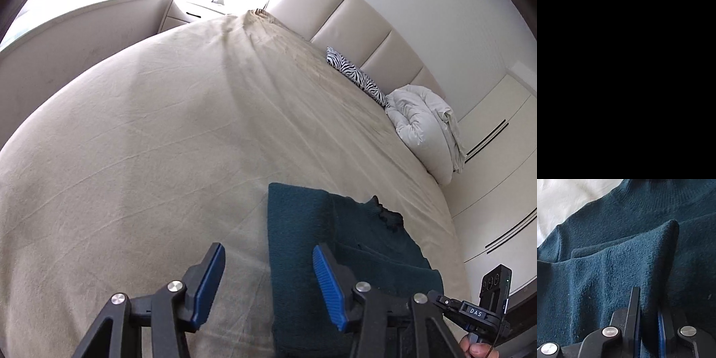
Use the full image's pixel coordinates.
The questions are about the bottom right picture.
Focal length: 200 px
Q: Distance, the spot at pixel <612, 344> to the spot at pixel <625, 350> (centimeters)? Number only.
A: 0.6
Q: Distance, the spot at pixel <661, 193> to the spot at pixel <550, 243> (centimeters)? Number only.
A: 21.7
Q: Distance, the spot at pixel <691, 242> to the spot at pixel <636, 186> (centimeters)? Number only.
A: 12.7
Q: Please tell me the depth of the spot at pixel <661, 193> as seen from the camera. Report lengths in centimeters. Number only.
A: 23.3
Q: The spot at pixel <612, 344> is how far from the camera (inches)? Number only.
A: 3.0
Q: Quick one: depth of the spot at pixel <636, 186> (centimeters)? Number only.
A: 25.9
